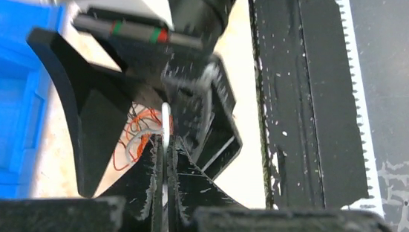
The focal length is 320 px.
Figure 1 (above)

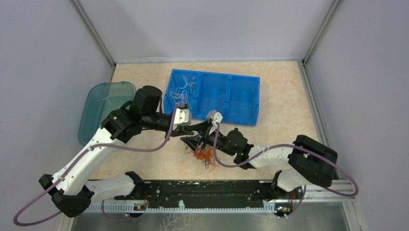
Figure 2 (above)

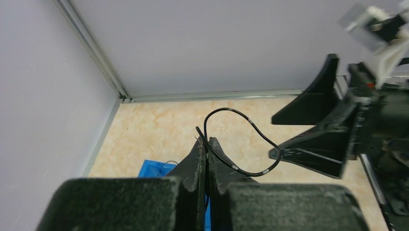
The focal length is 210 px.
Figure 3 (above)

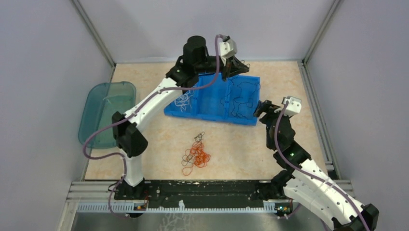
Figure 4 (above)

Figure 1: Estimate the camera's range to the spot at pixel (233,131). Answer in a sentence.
From where the picture was taken, the spot at pixel (233,131) is about 0.199 meters away.
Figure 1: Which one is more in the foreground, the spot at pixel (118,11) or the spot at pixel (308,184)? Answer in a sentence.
Of the spot at pixel (118,11) and the spot at pixel (308,184), the one in front from the camera's view is the spot at pixel (118,11).
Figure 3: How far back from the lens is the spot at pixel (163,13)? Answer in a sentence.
Measured from the camera, the spot at pixel (163,13) is 0.544 meters away.
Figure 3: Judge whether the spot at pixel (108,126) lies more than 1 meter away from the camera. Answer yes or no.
no
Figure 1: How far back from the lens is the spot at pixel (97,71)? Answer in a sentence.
The depth of the spot at pixel (97,71) is 0.203 meters.
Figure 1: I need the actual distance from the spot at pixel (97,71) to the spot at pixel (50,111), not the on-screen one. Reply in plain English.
Straight-line distance, the spot at pixel (97,71) to the spot at pixel (50,111): 0.266 meters.
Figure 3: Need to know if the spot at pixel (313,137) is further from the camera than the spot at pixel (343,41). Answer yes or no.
no
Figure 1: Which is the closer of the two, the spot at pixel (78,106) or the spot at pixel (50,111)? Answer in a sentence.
From the camera's viewpoint, the closer of the spot at pixel (78,106) and the spot at pixel (50,111) is the spot at pixel (78,106).
